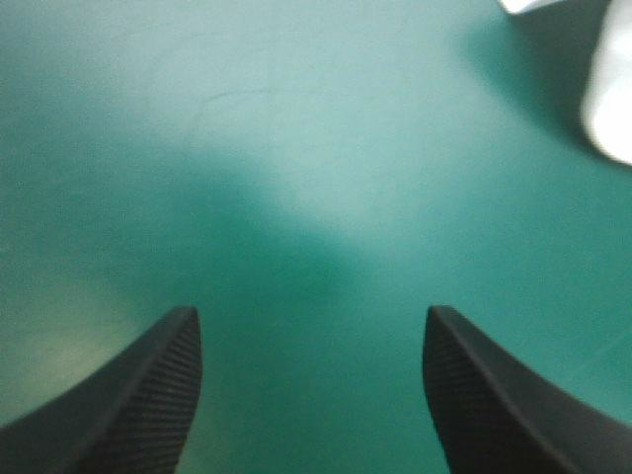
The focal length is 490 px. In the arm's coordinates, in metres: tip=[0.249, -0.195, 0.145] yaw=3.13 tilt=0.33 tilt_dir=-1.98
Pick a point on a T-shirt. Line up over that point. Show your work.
T-shirt: at (614, 99)
Going straight down, the gripper lands at: (292, 283)
Error right in the picture ≈ 0.128 m
Error up in the picture ≈ 0.067 m
Picture right, in the arm's axes = (cos(yaw), sin(yaw)) = (cos(3.13), sin(3.13)) = (-1.000, 0.012)
Picture up, in the arm's axes = (-sin(yaw), cos(yaw)) = (-0.012, -1.000)
Move = error right · picture right + error up · picture up = 0.128 · (-1.000, 0.012) + 0.067 · (-0.012, -1.000) = (-0.129, -0.065) m
New position = tip + move = (0.249, -0.195) + (-0.129, -0.065) = (0.120, -0.260) m
Length of the move = √((-0.129)² + (-0.065)²) = 0.144 m
Lined up already (within 0.02 m)? 0.144 ≥ 0.02, so no
